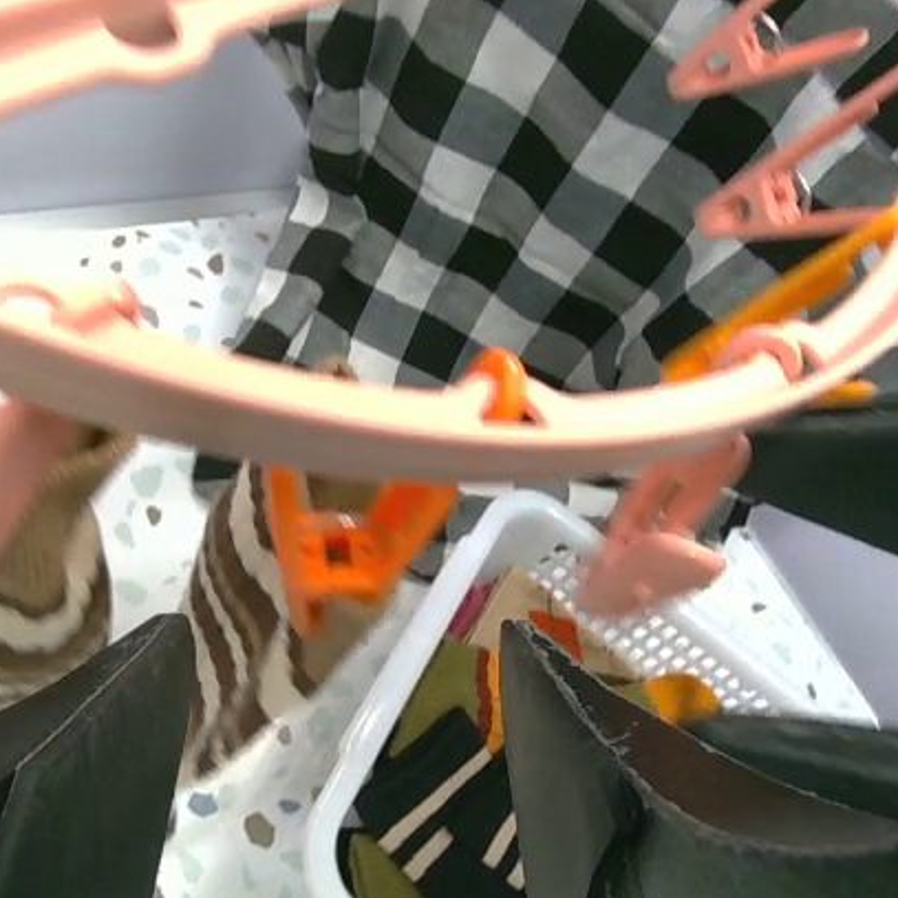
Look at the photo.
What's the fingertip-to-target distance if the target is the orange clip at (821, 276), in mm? 129 mm
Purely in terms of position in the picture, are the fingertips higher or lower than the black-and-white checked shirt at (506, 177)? lower
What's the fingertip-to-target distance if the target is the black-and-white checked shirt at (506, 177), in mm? 440 mm
